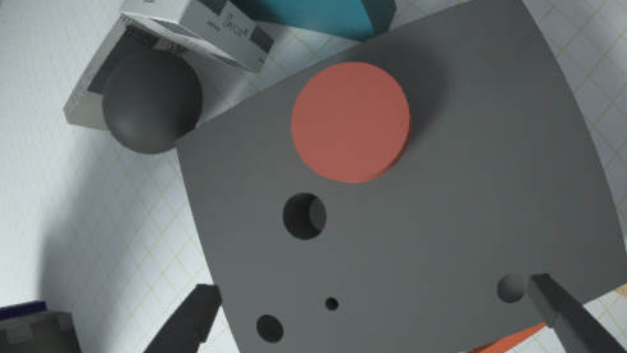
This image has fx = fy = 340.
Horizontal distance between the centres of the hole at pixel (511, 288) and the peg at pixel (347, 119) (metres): 0.099
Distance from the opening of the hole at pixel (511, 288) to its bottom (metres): 0.004
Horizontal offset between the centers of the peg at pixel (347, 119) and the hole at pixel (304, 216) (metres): 0.047
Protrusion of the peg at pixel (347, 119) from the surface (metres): 0.013
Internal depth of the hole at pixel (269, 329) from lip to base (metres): 0.012
